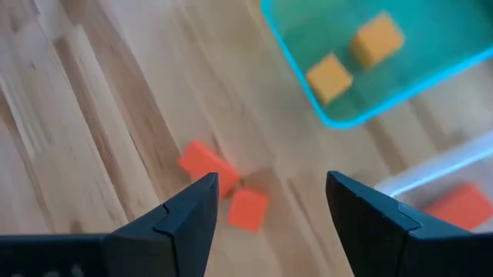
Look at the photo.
**Question:** Relative to the red block @ [463, 208], which way is the orange block @ [199, 161] in the photo: right or left?
**Answer:** left

**Question:** In the photo, is the teal bin @ [445, 26] right or left of the orange block @ [199, 161]?
**Answer:** right

**Question:** The teal bin @ [445, 26] is the goal: which vertical direction on screen gets the orange block @ [199, 161] there?
**Answer:** up

**Question:** Is the red block @ [463, 208] down or up from the orange block @ [199, 161], going by the image?
**Answer:** down

